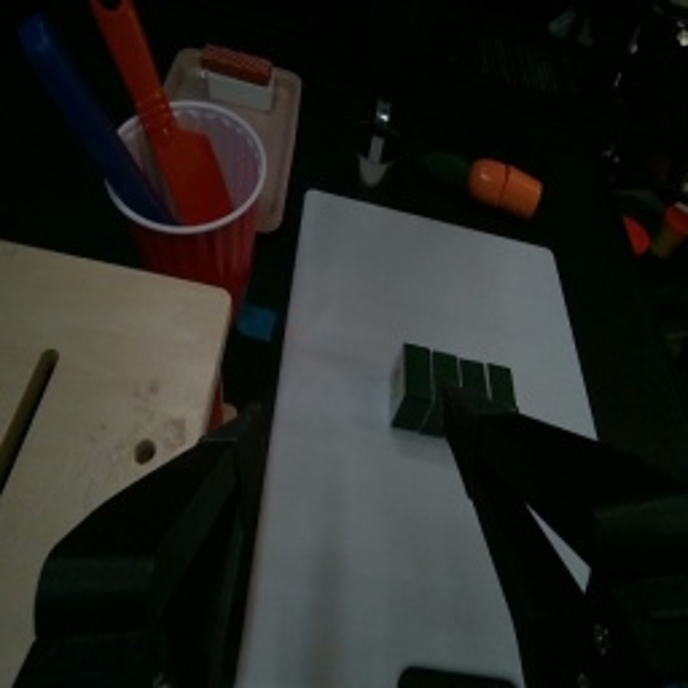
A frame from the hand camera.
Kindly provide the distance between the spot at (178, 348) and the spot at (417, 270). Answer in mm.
250 mm

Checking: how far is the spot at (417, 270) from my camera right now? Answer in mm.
397 mm

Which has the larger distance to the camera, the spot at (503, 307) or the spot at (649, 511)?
the spot at (503, 307)

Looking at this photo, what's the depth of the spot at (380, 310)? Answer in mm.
369 mm

